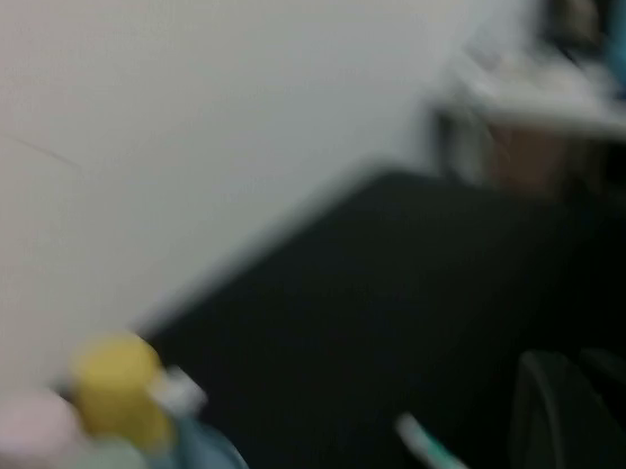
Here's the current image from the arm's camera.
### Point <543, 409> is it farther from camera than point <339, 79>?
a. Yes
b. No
b

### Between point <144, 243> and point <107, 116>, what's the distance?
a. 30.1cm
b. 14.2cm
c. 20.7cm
b

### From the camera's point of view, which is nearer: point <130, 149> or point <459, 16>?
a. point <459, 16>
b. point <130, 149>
b

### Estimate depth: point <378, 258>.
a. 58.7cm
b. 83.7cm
b

